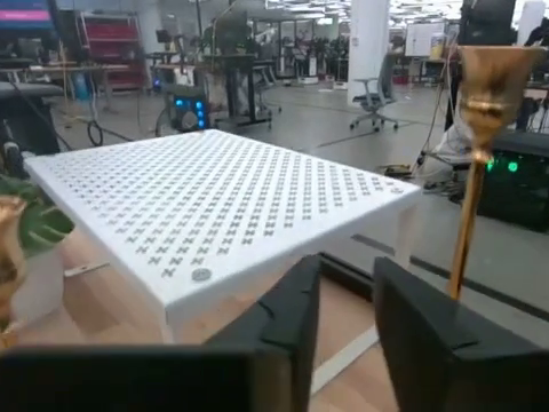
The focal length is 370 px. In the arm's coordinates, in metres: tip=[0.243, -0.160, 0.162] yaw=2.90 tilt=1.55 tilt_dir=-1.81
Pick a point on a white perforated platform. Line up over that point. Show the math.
White perforated platform: pixel (200, 205)
Where the gripper would land: (343, 387)
Gap right in the picture ≈ -0.090 m
Gap up in the picture ≈ 0.153 m
Picture right, in the arm's axes = (cos(yaw), sin(yaw)) = (cos(2.90), sin(2.90)) = (-0.971, 0.239)
Picture up, in the arm's axes = (-sin(yaw), cos(yaw)) = (-0.239, -0.971)
Move = gap right · picture right + gap up · picture up = -0.090 · (-0.971, 0.239) + 0.153 · (-0.239, -0.971) = (0.051, -0.170) m
Goal = tip + move = (0.243, -0.160) + (0.051, -0.170) = (0.294, -0.330) m
Length of the move = √(0.051² + (-0.170)²) = 0.177 m
Already lined up (within 0.02 m)? 0.177 ≥ 0.02, so no
